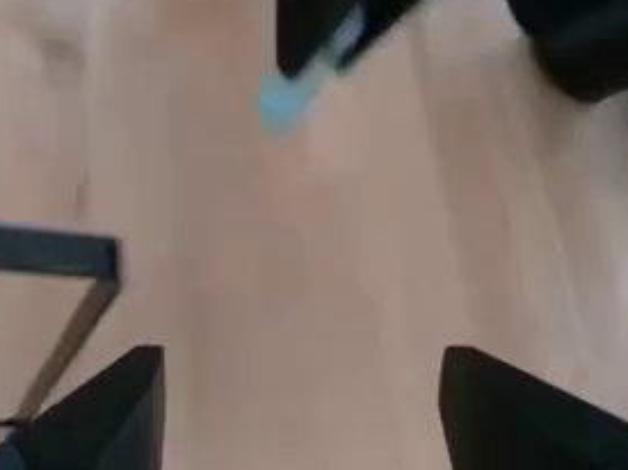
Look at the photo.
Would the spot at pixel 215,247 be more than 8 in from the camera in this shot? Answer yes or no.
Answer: Yes.
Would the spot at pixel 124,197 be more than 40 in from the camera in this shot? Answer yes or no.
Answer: No.
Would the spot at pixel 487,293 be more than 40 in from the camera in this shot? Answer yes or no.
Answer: No.
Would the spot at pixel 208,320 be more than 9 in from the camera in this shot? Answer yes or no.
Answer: Yes.
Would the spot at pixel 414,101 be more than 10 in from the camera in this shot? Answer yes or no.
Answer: Yes.
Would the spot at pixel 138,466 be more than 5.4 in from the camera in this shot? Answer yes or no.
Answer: No.
